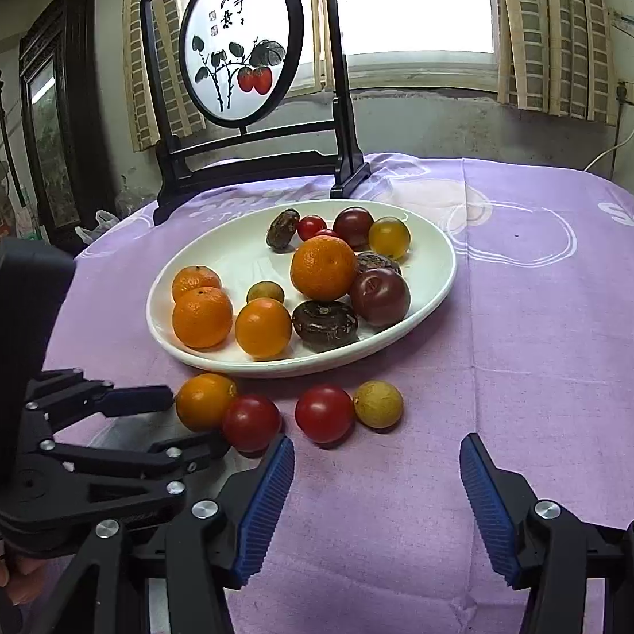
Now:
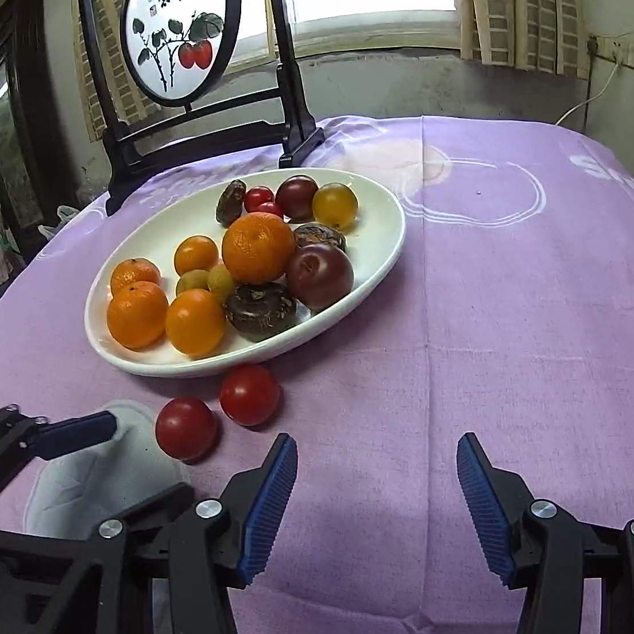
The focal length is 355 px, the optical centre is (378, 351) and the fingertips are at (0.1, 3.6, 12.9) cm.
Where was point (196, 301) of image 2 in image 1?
[267, 309]
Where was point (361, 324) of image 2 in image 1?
[415, 345]
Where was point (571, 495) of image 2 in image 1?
[595, 495]
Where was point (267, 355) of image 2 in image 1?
[331, 364]
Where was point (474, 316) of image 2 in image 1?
[513, 342]
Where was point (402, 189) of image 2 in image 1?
[447, 227]
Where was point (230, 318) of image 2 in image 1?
[297, 328]
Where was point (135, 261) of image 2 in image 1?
[198, 268]
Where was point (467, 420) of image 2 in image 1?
[508, 429]
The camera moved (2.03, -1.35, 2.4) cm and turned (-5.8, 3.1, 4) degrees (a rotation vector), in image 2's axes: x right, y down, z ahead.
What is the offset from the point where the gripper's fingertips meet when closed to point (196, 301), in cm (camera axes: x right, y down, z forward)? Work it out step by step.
Same point in image 1: (267, 309)
Lens distortion: too large to triangulate
Depth ≈ 17.6 cm
Right of the camera ≈ -10.0 cm
Down from the camera ≈ -2.7 cm
Offset = (right, down, depth) - fingertips = (-10.0, -2.7, 17.6) - (0.1, 3.6, 12.9) = (-10.1, -6.3, 4.7) cm
Between the fingers? no
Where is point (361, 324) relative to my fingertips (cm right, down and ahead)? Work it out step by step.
Same point in image 1: (415, 345)
Lens distortion: small
With the camera's turn undone = (415, 345) rotated by (5.8, -3.1, -4) degrees = (394, 307)
Shift in x = 394 - 361 = 33 px
Pixels from centre = 394 - 378 = 16 px
Depth = (focal length × move right - pixels from centre × move ahead) / shift = (355 × 2.03 - 16 × 2.4) / 33 = (720.65 - 38.4) / 33 = 682.25 / 33 = 20.7 cm
Right of the camera = (x - centre x) × depth / focal length = (361 - 378) × 20.7 / 355 = -1.0 cm
Down from the camera = (y - centre y) × depth / focal length = (324 - 351) × 20.7 / 355 = -1.6 cm
Offset = (right, down, depth) - fingertips = (-1.0, -1.6, 20.7) - (0.1, 3.6, 12.9) = (-1.1, -5.2, 7.8) cm
Between the fingers? no
